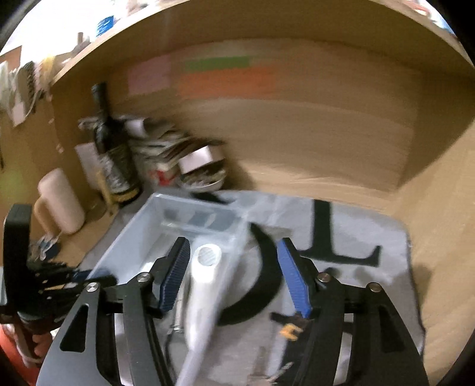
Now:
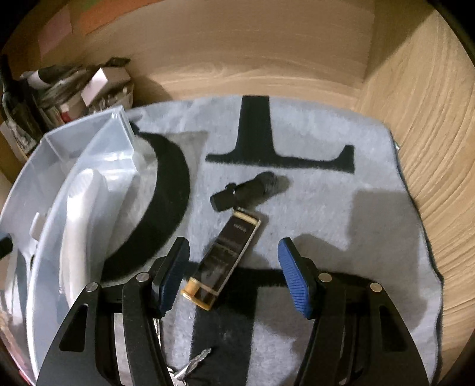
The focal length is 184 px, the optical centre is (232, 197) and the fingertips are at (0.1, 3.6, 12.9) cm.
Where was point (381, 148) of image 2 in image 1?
[399, 246]
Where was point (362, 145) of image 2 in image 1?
[387, 245]
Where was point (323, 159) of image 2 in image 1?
[362, 257]
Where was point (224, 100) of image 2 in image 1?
[301, 202]
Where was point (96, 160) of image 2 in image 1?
[208, 234]
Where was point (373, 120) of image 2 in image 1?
[398, 223]
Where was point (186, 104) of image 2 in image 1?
[271, 199]
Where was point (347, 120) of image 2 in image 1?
[381, 226]
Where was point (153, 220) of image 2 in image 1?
[259, 290]
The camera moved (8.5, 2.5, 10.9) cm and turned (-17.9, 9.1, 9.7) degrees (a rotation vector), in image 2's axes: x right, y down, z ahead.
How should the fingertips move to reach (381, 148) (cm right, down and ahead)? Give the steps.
In image 1: (399, 246)
Lens distortion: too large to triangulate
Estimated depth: about 17.3 cm
Right of the camera: about 19.3 cm
Down from the camera: about -6.4 cm
Offset = (right, down, depth) - fingertips = (19.3, -6.4, 17.3) - (0.1, 3.6, 12.9) = (19.2, -10.0, 4.4) cm
Between the fingers? no
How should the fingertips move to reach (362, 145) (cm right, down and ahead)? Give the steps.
In image 1: (387, 245)
Lens distortion: too large to triangulate
Estimated depth: about 18.6 cm
Right of the camera: about 16.7 cm
Down from the camera: about -6.7 cm
Offset = (right, down, depth) - fingertips = (16.7, -6.7, 18.6) - (0.1, 3.6, 12.9) = (16.6, -10.3, 5.7) cm
Between the fingers? no
